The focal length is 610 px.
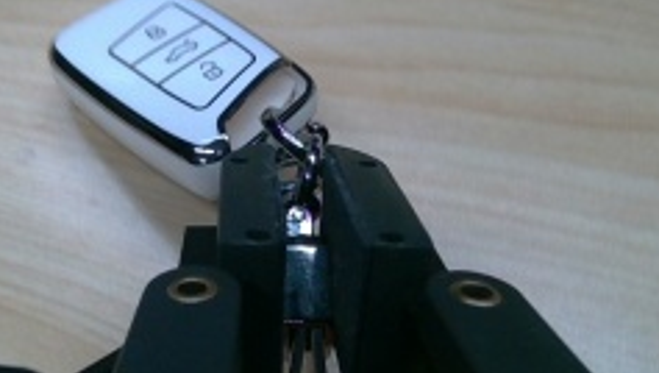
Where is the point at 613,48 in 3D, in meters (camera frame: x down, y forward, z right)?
(-0.038, 0.176, 0.077)

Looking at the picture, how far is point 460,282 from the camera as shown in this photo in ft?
0.258

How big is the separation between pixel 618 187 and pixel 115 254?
118 mm

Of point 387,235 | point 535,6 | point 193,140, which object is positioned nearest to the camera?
point 387,235

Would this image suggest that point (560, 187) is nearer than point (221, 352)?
No

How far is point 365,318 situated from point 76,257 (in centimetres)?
7.5

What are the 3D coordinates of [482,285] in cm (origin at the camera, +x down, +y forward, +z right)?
(1.2, 7.8, 1.9)

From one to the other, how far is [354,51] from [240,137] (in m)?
0.055

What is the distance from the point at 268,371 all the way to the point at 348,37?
10.9 centimetres

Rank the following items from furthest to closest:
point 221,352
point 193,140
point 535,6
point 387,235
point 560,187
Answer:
point 535,6, point 560,187, point 193,140, point 387,235, point 221,352

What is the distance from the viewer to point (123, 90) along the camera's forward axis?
0.426ft

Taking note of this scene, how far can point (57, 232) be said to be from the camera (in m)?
0.129

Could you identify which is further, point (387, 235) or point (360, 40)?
point (360, 40)

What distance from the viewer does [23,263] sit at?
12.4 cm

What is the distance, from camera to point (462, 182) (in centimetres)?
14.8

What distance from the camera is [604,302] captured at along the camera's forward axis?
0.137 metres

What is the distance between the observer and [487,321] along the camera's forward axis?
71 millimetres

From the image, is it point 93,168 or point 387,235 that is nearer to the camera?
point 387,235

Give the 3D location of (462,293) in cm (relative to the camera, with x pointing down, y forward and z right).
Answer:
(1.3, 7.7, 1.6)

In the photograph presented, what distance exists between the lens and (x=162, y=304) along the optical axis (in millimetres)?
69

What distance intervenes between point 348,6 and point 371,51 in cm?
1.8

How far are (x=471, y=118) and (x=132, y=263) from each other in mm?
91

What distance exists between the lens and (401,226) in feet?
0.276
